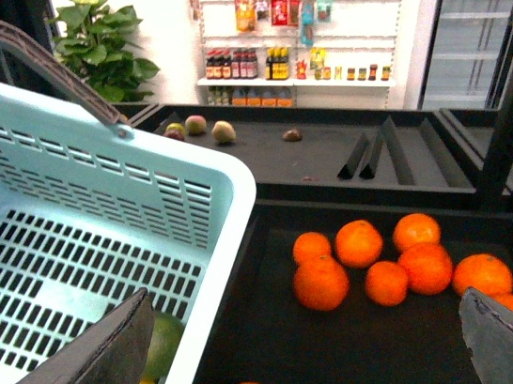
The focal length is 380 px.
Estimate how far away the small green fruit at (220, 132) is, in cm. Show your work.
Actual span ~ 7.6 cm
Endpoints: (211, 132), (235, 132)
Span in pixels = 235 - 211 = 24 px
Depth = focal length * actual span / span in pixels = 380 * 7.6 / 24 = 120.3 cm
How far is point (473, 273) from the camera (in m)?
0.66
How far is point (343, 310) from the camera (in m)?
0.68
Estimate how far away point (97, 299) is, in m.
0.44
